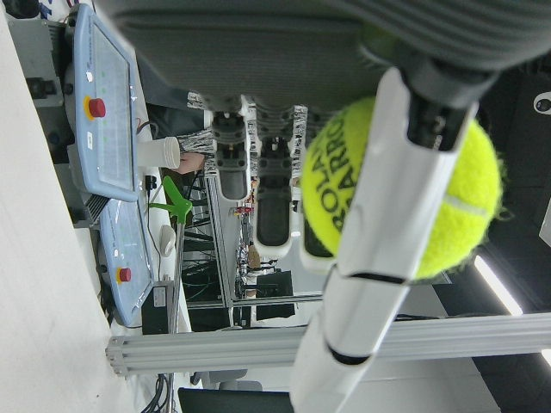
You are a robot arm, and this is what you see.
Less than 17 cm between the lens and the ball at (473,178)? yes
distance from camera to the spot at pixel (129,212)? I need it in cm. 91.6 cm or so.
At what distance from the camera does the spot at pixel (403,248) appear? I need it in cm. Close to 7.8 cm.
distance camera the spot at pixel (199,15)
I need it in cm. It's 7.4 cm away.
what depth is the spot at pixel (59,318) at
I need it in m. Roughly 0.521 m.
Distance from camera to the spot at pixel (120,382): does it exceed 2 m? no
